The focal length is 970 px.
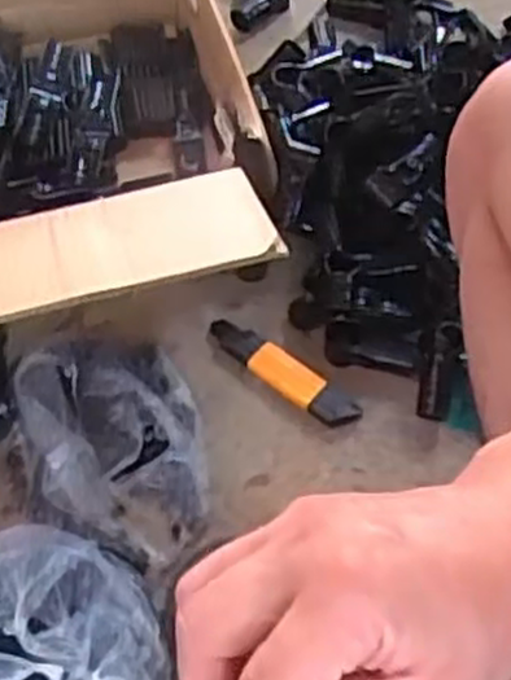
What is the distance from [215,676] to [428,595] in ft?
0.25

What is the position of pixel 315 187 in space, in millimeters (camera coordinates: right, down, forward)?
(55, -140, 880)

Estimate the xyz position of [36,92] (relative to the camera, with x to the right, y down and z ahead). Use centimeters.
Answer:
(-22.4, -25.3, 96.0)

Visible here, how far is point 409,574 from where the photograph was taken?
0.32 metres

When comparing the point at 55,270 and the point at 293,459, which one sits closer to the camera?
the point at 55,270

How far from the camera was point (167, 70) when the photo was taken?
0.98 m

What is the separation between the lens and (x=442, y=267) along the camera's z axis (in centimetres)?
85.2

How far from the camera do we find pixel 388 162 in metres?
0.85

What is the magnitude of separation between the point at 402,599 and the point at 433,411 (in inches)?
19.77

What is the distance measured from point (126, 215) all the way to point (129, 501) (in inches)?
9.23

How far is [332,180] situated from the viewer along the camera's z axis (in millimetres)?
869

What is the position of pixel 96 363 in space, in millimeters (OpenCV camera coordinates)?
(-141, 20, 858)

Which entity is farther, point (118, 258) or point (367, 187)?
point (367, 187)

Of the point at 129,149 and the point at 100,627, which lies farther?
the point at 129,149

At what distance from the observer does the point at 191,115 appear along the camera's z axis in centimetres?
96.4

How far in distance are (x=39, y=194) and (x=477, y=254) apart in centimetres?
51.3

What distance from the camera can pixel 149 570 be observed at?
30.41 inches

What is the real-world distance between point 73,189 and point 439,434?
41.4 cm

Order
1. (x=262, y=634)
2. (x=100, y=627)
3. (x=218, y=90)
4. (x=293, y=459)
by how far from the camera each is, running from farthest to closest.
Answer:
1. (x=218, y=90)
2. (x=293, y=459)
3. (x=100, y=627)
4. (x=262, y=634)

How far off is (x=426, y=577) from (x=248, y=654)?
6.4 cm

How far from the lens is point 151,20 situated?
41.00 inches

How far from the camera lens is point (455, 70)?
85.2 centimetres

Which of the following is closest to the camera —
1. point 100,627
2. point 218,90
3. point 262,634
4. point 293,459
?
point 262,634
